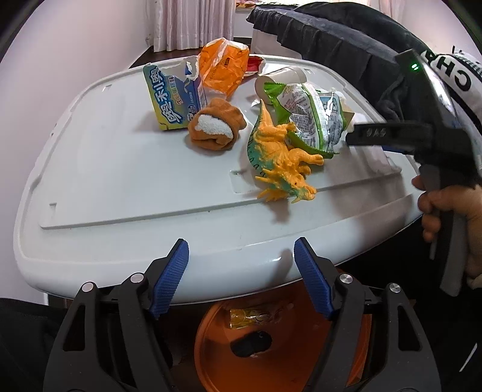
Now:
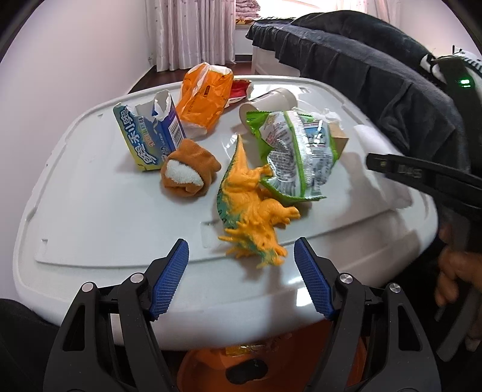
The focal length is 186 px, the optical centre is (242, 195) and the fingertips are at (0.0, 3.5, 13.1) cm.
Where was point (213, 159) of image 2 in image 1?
[241, 117]
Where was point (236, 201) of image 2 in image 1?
[269, 148]
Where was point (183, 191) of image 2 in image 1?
[213, 143]
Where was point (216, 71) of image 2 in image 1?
[234, 46]
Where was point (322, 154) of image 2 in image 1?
[335, 118]
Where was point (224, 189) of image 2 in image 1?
[256, 139]
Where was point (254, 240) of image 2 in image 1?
[287, 180]
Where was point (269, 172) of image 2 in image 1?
[293, 128]
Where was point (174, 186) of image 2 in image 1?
[205, 139]
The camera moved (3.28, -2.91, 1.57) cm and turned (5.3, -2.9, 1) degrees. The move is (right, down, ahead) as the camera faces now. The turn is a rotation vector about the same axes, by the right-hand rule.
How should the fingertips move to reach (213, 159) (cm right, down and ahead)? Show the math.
Match in image 1: (241, 117)
Lens distortion: small
Without the rotation = (241, 117) rotated by (-5.3, 2.9, -1) degrees = (249, 136)
Disparity in x = 249 − 213 = 36 px
Pixels from centre = 249 − 242 = 7 px
Depth = (focal length × move right − pixels from centre × move ahead) ÷ disparity = (186 × 3.28 − 7 × 1.57) ÷ 36 = (610.08 − 10.99) ÷ 36 = 599.09 ÷ 36 = 16.6 cm
Right of the camera = (x − centre x) × depth ÷ focal length = (213 − 242) × 16.6 ÷ 186 = -2.6 cm
Down from the camera = (y − centre y) × depth ÷ focal length = (159 − 195) × 16.6 ÷ 186 = -3.2 cm
Offset = (right, down, depth) − fingertips = (-2.6, -3.2, 16.6) − (0.0, 3.5, 13.1) = (-2.6, -6.7, 3.5) cm
Between the fingers? no
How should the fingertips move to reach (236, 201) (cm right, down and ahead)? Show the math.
Match in image 1: (269, 148)
Lens distortion: small
Without the rotation = (269, 148) rotated by (-5.3, 2.9, -1) degrees = (277, 165)
Disparity in x = 277 − 236 = 41 px
Pixels from centre = 277 − 242 = 35 px
Depth = (focal length × move right − pixels from centre × move ahead) ÷ disparity = (186 × 3.28 − 35 × 1.57) ÷ 41 = (610.08 − 54.95) ÷ 41 = 555.13 ÷ 41 = 13.5 cm
Right of the camera = (x − centre x) × depth ÷ focal length = (236 − 242) × 13.5 ÷ 186 = -0.4 cm
Down from the camera = (y − centre y) × depth ÷ focal length = (201 − 195) × 13.5 ÷ 186 = 0.4 cm
Offset = (right, down, depth) − fingertips = (-0.4, 0.4, 13.5) − (0.0, 3.5, 13.1) = (-0.4, -3.1, 0.4) cm
Between the fingers? no
